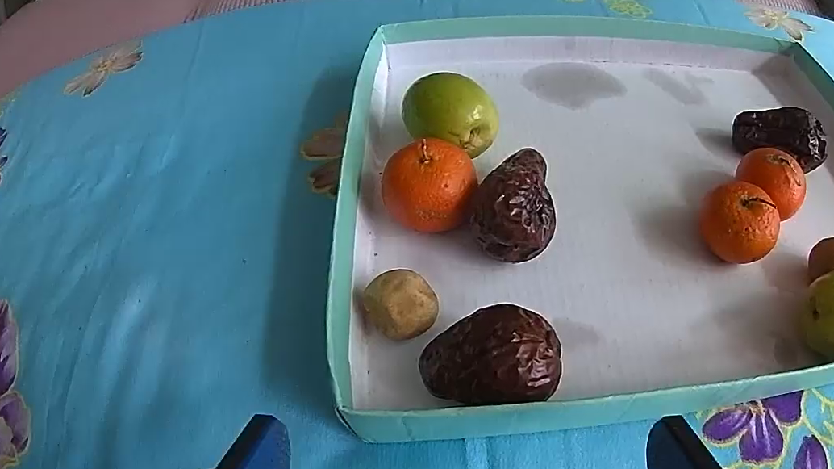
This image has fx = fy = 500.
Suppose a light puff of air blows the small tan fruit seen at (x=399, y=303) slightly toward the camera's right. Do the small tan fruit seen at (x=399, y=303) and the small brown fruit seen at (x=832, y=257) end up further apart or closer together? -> Closer together
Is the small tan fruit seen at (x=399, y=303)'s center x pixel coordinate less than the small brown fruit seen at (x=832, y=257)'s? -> Yes
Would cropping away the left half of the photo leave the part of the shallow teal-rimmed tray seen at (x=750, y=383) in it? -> Yes
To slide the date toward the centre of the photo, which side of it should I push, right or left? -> Right
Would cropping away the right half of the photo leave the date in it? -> No
